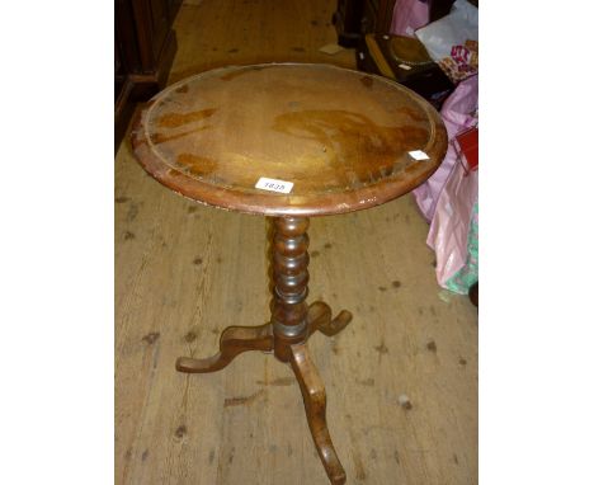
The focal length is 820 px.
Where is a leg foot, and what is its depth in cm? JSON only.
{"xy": [230, 348], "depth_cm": 171.9}
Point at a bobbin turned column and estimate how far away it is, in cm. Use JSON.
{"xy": [290, 283], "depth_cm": 158.3}
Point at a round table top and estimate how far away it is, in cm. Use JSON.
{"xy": [290, 140], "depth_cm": 138.1}
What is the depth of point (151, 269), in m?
2.036
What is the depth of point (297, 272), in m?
1.565
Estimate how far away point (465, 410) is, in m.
1.712
